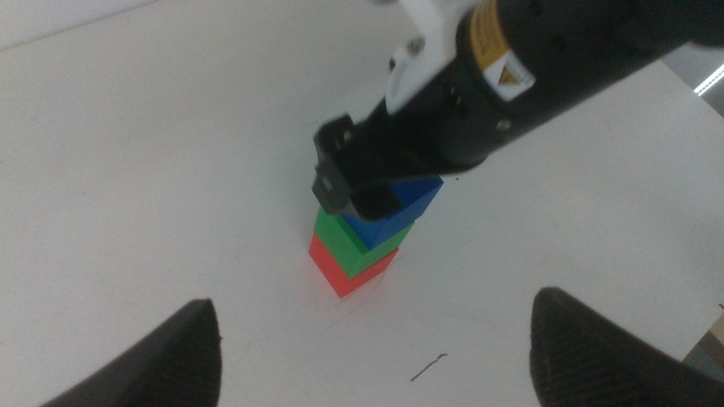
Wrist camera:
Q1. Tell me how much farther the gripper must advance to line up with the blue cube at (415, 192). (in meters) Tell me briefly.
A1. About 0.196 metres along the axis.

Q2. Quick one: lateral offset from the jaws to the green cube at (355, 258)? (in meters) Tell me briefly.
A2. Probably 0.008 metres to the left.

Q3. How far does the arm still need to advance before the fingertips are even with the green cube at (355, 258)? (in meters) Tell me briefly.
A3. Roughly 0.224 metres ahead of the tips.

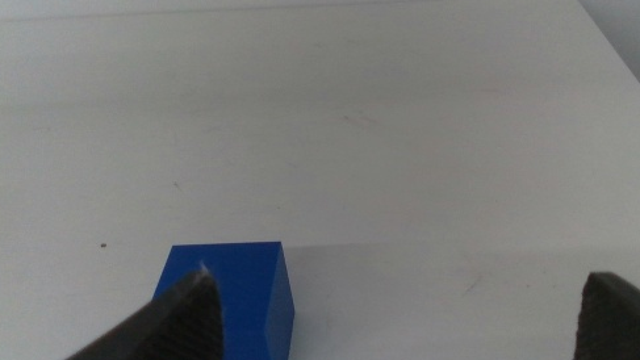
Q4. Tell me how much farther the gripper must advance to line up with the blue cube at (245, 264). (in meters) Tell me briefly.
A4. About 0.135 metres along the axis.

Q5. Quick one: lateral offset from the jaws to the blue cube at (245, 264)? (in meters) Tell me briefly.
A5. Probably 0.064 metres to the left.

